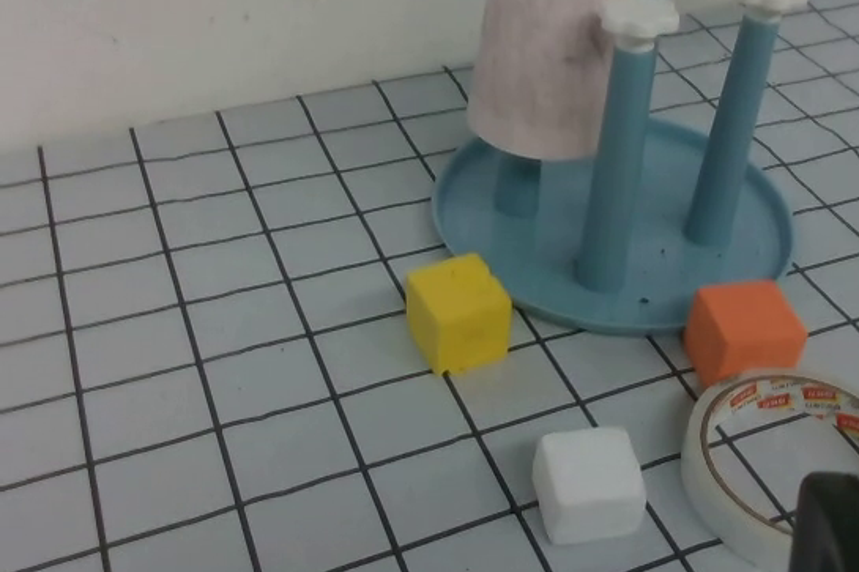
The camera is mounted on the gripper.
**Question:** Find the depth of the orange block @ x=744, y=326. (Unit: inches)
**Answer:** 15.8 inches

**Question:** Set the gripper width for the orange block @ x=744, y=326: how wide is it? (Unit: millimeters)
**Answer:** 50 millimeters

